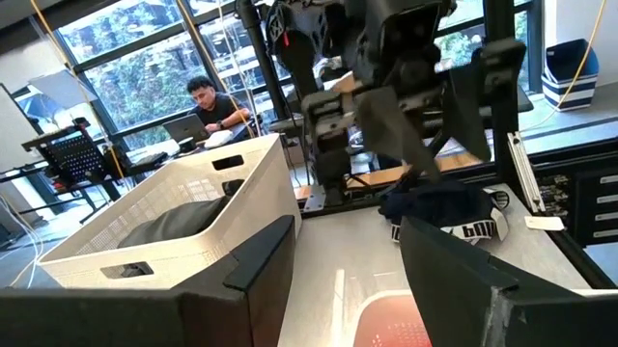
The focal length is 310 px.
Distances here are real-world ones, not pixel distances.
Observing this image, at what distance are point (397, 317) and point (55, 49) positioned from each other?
4400 mm

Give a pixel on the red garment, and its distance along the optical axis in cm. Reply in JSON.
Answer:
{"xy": [392, 323], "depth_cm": 21.1}

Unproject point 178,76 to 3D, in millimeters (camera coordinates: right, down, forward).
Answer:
(-1478, -1103, 3434)

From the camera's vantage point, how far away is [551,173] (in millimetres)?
606

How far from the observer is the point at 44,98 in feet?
10.917

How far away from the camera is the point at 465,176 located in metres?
0.716

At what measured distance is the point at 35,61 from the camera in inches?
132.15

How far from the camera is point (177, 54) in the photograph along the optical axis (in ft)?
10.989

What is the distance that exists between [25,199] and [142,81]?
210.4 cm

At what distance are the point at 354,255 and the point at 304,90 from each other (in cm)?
33.8

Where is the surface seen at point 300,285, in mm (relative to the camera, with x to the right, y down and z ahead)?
(-20, 200, 568)

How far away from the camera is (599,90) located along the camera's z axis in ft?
8.953

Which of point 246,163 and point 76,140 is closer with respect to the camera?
point 246,163

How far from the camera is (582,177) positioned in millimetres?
599

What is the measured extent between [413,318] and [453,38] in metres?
3.452

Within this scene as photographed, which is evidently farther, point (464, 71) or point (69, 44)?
point (69, 44)

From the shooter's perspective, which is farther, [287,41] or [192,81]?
[192,81]

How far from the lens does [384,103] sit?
0.247 m

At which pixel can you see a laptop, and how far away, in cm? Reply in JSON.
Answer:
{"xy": [185, 128], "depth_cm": 232.9}
